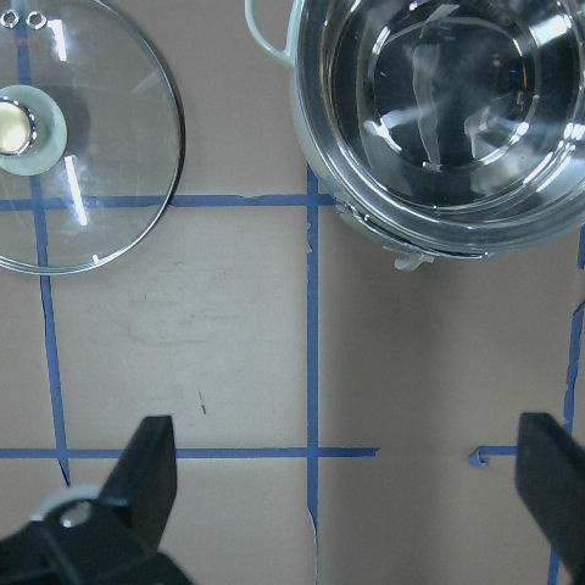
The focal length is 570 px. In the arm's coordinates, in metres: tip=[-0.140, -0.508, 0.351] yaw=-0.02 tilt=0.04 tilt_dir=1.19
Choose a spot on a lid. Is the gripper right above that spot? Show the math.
Lid: at (43, 137)
Spot straight below the gripper: (321, 265)
Gap right in the picture ≈ -0.213 m
Gap up in the picture ≈ 0.109 m
Picture right, in the arm's axes = (cos(yaw), sin(yaw)) = (cos(-0.02), sin(-0.02)) = (1.000, -0.020)
Picture up, in the arm's axes = (-sin(yaw), cos(yaw)) = (0.020, 1.000)
Move = gap right × picture right + gap up × picture up = -0.213 × (1.000, -0.020) + 0.109 × (0.020, 1.000) = (-0.211, 0.113) m
New position = tip + move = (-0.140, -0.508) + (-0.211, 0.113) = (-0.351, -0.395) m
Length of the move = √((-0.211)² + 0.113²) = 0.239 m
Lined up (within 0.02 m)? 0.239 ≥ 0.02, so no
